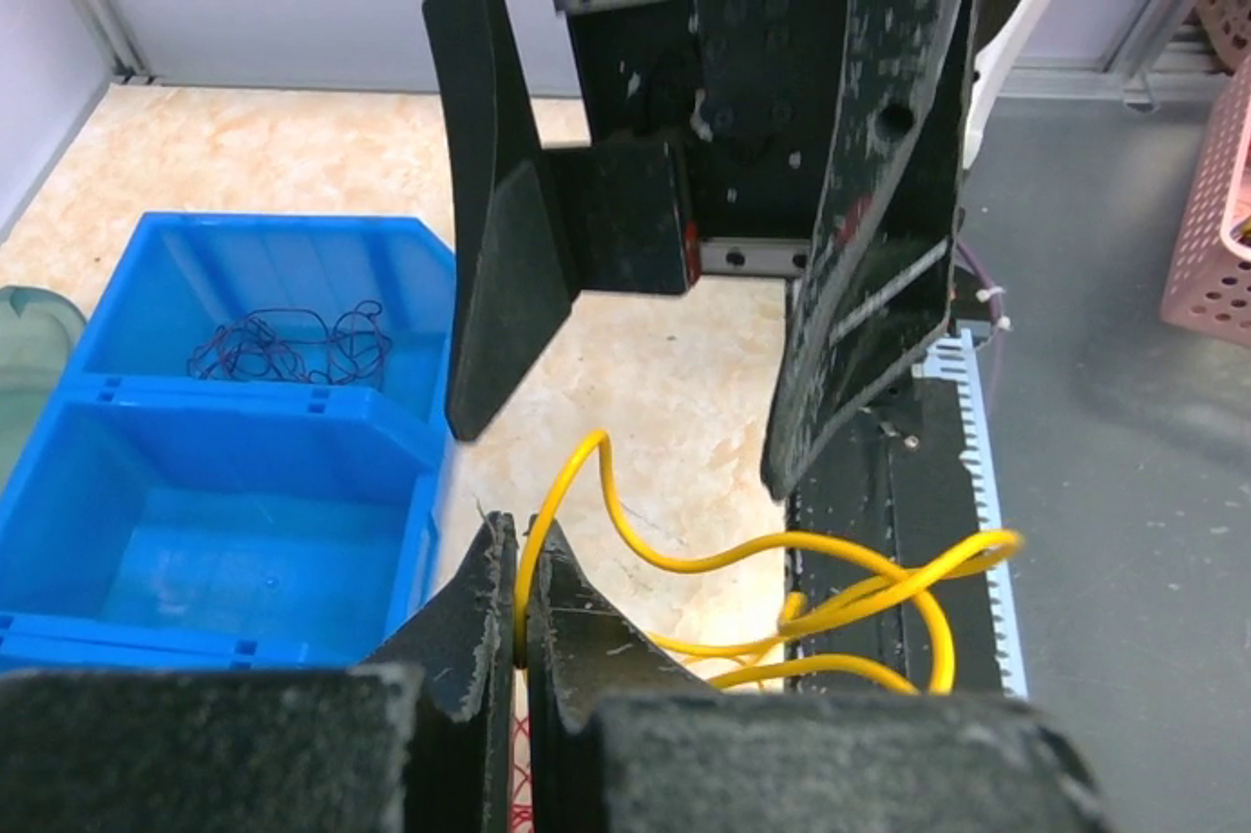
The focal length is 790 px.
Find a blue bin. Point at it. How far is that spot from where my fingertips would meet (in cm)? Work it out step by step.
Where the fingertips would meet: at (523, 536), depth ≈ 14.9 cm
Blue bin: at (214, 520), depth ≈ 54.9 cm
Ahead = object depth - fingertip depth = 54.9 - 14.9 = 40.0 cm
Right of the fingertips ≈ -21.7 cm
Down from the fingertips ≈ 4.1 cm
Straight-line distance = √(ahead² + right² + down²) = √(40.0² + (-21.7)² + 4.1²) = 45.7 cm
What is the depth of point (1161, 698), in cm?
44.1
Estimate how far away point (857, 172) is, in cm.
16.6
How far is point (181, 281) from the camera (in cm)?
58.4
